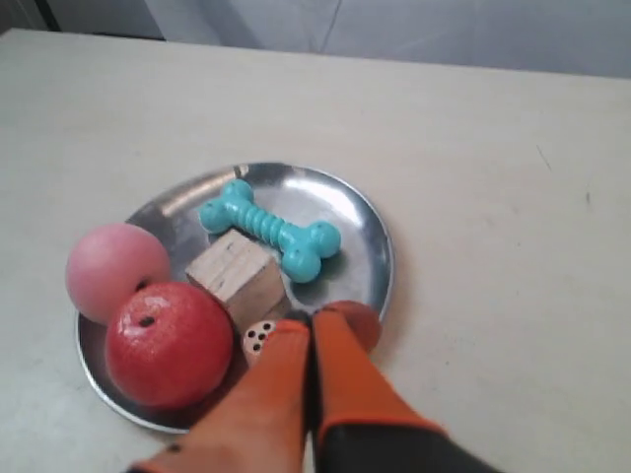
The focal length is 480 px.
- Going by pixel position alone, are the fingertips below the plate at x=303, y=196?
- Yes.
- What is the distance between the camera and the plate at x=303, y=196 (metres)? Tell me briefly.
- 0.460 meters from the camera.
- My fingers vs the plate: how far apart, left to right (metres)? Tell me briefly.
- Roughly 0.006 meters left.
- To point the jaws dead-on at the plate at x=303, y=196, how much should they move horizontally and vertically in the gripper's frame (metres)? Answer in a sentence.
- You'd move 0.006 meters left and 0.070 meters down.
